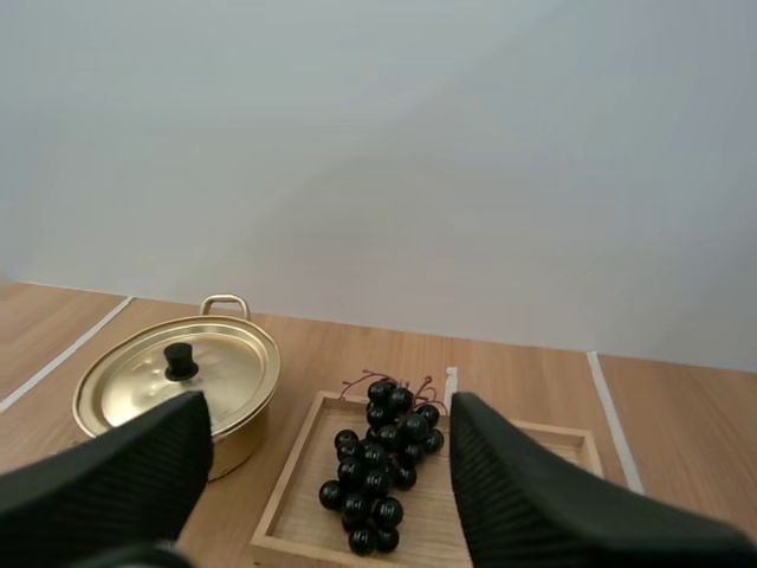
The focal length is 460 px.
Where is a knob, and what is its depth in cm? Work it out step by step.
Pixel: (182, 367)
Edges: (179, 344), (183, 380)
Apparent size = √((183 - 179)² + (380 - 344)²) = 36 px
Real size ≈ 3.1 cm
Depth = focal length × real size / apparent size = 460 × 3.1 / 36 = 39.6 cm
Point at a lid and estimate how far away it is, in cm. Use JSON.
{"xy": [219, 355], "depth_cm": 42.2}
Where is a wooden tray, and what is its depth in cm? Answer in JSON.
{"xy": [298, 533], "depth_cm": 34.4}
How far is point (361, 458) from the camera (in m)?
0.354
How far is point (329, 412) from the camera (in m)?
0.447
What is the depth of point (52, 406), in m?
0.461
